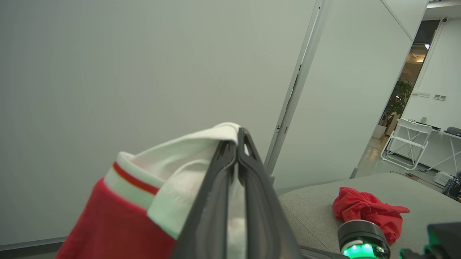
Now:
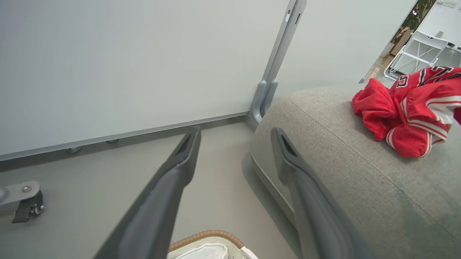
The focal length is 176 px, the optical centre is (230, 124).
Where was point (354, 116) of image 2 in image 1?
[334, 220]
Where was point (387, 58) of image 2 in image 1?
[383, 139]
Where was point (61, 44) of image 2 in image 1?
[115, 158]
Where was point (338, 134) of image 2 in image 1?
[321, 238]
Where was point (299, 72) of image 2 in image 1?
[293, 167]
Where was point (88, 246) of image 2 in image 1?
out of view
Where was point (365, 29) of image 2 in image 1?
[345, 130]
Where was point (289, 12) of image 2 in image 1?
[278, 127]
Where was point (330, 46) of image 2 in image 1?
[317, 145]
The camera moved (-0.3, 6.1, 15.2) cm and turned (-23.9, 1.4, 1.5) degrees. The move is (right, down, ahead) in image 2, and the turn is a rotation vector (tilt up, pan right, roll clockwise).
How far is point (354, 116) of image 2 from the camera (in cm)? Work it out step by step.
Same point in image 1: (334, 220)
Lens distortion: small
With the camera's turn undone = (334, 220) rotated by (23.9, -1.4, -1.5) degrees = (318, 136)
Shift in x = 318 - 354 = -36 px
Pixels from centre = 318 - 230 = 88 px
Depth = (focal length × move right - pixels from centre × move ahead) / shift = (176 × (-0.3) - 88 × 15.2) / (-36) = (-52.8 - 1337.6) / (-36) = -1390.4 / (-36) = 38.6 cm
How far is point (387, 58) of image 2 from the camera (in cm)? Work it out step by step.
Same point in image 1: (383, 139)
Lens distortion: too large to triangulate
Depth by eye ≈ 363.8 cm
